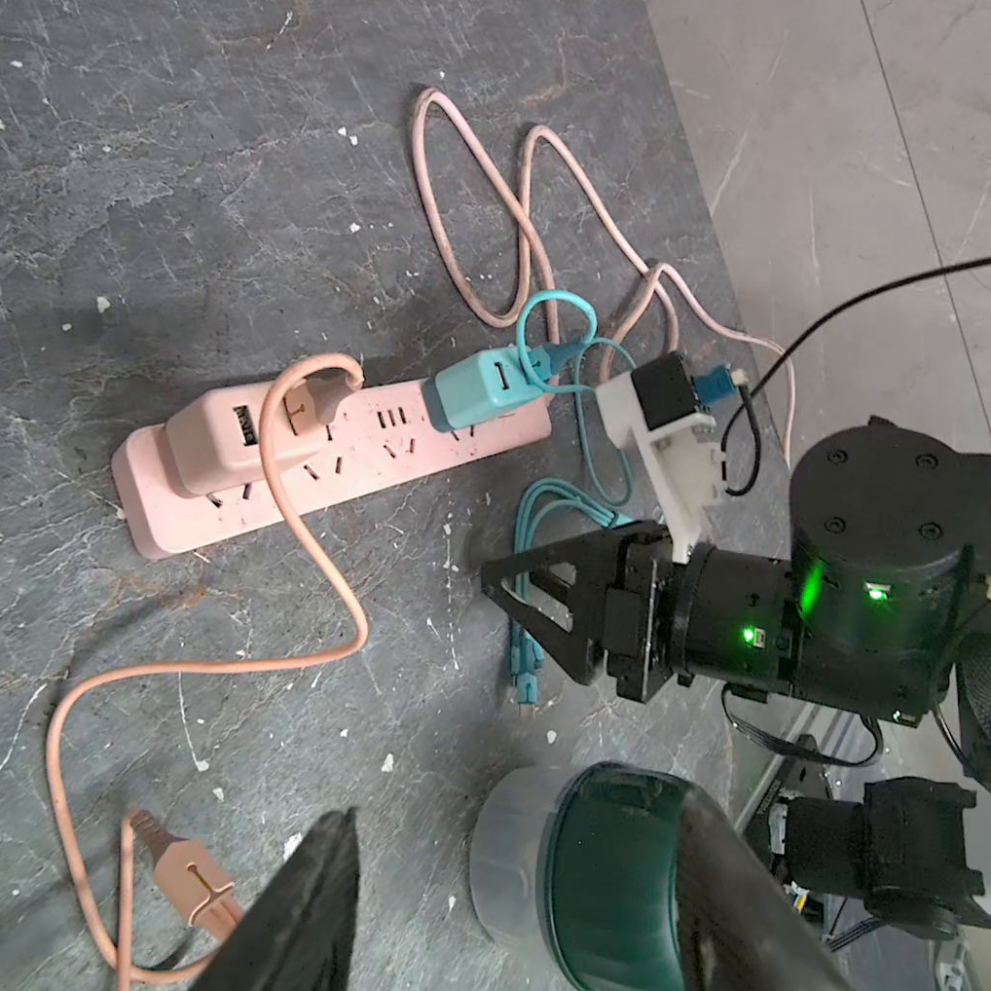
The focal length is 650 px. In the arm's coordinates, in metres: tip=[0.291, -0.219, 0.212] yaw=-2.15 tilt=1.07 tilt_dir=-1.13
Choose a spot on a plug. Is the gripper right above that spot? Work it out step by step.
Plug: pixel (191, 877)
Spot straight below the gripper: (123, 795)
Gap right in the image ≈ 0.010 m
Gap up in the image ≈ -0.021 m
Image right, in the arm's axes = (cos(yaw), sin(yaw)) = (cos(-2.15), sin(-2.15)) = (-0.547, -0.837)
Image up, in the arm's axes = (-sin(yaw), cos(yaw)) = (0.837, -0.547)
Move = gap right × image right + gap up × image up = 0.010 × (-0.547, -0.837) + (-0.021) × (0.837, -0.547) = (-0.023, 0.003) m
Target = tip + move = (0.291, -0.219) + (-0.023, 0.003) = (0.268, -0.216) m
Distance to move = √((-0.023)² + 0.003²) = 0.023 m
Lined up (within 0.02 m)? 0.023 ≥ 0.02, so no
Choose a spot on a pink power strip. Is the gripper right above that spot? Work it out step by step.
Pink power strip: pixel (385, 447)
Spot straight below the gripper: (123, 795)
Gap right in the image ≈ 0.074 m
Gap up in the image ≈ 0.136 m
Image right, in the arm's axes = (cos(yaw), sin(yaw)) = (cos(-2.15), sin(-2.15)) = (-0.547, -0.837)
Image up, in the arm's axes = (-sin(yaw), cos(yaw)) = (0.837, -0.547)
Move = gap right × image right + gap up × image up = 0.074 × (-0.547, -0.837) + 0.136 × (0.837, -0.547) = (0.073, -0.136) m
Target = tip + move = (0.291, -0.219) + (0.073, -0.136) = (0.364, -0.355) m
Distance to move = √(0.073² + (-0.136)²) = 0.154 m
Lined up (within 0.02 m)? 0.154 ≥ 0.02, so no
